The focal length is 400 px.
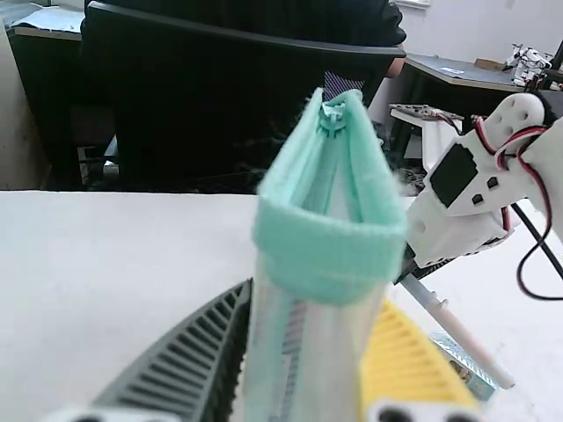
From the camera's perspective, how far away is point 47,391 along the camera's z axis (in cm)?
25.4

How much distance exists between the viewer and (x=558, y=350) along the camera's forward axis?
0.347m

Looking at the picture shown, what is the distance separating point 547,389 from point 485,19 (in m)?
2.311

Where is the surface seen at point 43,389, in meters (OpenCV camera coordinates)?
(-0.154, 0.115, 0.255)

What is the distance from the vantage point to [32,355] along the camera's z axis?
27.4cm

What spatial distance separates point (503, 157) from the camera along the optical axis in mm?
218

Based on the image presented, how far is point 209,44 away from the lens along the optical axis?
1.789 feet

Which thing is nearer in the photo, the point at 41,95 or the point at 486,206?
the point at 486,206

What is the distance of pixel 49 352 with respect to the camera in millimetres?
277

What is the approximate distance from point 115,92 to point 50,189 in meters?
0.934

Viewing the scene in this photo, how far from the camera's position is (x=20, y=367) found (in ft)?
0.870

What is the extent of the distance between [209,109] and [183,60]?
3.82 inches

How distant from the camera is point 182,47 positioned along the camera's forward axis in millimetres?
544

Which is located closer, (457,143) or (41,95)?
(457,143)

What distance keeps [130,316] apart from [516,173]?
0.285 m

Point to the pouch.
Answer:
[331, 238]

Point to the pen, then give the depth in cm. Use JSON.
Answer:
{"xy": [457, 338], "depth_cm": 28.2}

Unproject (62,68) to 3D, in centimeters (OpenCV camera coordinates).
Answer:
(-72.7, -47.3, 132.0)

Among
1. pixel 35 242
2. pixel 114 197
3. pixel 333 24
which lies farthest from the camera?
pixel 333 24
